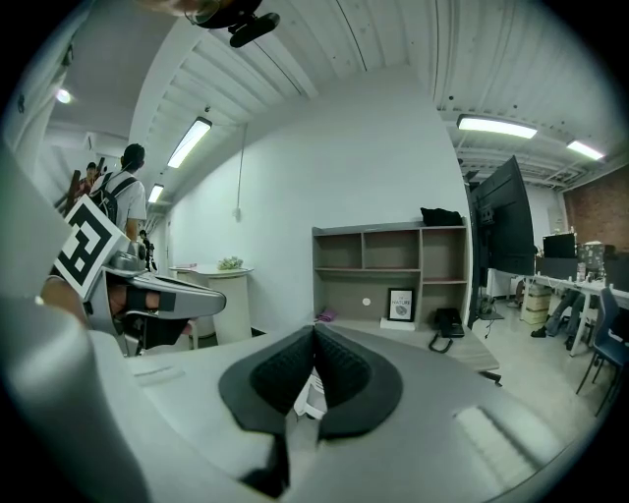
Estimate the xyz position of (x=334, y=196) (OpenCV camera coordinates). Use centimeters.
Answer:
(14.5, -38.5, 100.2)

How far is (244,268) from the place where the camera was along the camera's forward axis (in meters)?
1.12

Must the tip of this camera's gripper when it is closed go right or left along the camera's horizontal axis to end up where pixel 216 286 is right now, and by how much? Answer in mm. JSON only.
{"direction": "left", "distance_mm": 662}

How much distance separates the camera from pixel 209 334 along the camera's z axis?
1.22m

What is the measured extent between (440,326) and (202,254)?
8.852ft

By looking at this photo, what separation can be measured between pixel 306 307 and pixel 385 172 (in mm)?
1124

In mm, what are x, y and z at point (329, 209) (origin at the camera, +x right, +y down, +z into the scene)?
(111, -296, 1020)

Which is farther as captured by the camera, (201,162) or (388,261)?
(201,162)

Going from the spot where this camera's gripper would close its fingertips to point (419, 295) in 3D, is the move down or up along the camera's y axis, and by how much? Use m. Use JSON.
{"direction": "down", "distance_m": 0.177}

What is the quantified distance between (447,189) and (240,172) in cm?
193.1

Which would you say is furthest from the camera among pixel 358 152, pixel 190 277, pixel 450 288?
pixel 190 277

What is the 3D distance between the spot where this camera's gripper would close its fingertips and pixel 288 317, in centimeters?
122.6

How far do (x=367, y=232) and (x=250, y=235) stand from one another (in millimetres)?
1107

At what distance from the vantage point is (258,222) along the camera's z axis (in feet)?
4.41

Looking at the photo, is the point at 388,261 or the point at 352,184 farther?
the point at 352,184

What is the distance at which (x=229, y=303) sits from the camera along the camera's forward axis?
0.95 metres

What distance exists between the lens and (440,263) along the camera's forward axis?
2.299 feet

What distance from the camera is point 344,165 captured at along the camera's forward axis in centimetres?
96.2

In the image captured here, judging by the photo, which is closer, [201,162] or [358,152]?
[358,152]

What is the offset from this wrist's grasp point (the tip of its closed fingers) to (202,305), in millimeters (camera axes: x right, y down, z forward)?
(-100, -2, 13)

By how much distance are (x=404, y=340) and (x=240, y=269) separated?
113.7cm

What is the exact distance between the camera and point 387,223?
0.85 meters

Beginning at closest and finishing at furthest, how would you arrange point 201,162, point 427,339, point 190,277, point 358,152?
point 427,339
point 358,152
point 190,277
point 201,162

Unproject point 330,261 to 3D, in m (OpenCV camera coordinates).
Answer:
(0.114, 0.069, 1.004)

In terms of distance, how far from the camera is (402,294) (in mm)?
794

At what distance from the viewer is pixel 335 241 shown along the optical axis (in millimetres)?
986

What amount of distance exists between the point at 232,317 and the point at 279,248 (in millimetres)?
659
